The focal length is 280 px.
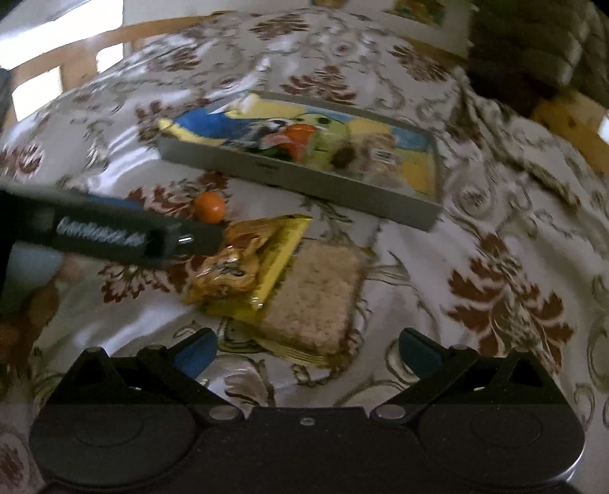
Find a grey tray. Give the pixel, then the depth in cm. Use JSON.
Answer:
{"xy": [343, 189], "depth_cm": 28.2}

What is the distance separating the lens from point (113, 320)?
0.583ft

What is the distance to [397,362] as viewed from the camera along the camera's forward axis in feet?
0.58

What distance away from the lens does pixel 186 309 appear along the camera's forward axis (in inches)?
8.08

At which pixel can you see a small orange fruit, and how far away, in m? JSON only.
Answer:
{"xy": [209, 206], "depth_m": 0.264}

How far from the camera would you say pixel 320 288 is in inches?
8.36

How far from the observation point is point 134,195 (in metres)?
0.27

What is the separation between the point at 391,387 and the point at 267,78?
0.63 meters

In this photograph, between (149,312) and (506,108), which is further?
(506,108)

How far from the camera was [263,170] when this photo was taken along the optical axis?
29.3cm

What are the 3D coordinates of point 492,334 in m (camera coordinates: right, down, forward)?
(0.163, 0.064, 0.207)

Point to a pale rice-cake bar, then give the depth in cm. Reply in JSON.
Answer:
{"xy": [316, 296], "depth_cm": 20.8}

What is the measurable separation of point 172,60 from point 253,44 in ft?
0.67

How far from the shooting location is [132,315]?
18.5 centimetres

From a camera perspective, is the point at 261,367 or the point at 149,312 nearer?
the point at 261,367

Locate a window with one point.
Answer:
(41, 83)

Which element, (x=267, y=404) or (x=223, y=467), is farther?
(x=267, y=404)

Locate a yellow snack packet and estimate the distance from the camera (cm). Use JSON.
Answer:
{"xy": [244, 258], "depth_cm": 21.4}

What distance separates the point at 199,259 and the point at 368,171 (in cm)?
19.2

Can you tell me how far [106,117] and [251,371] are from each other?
1.459 feet

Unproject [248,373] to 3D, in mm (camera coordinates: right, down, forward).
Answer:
(-37, 70, 166)

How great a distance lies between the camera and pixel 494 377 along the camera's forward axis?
0.06 m
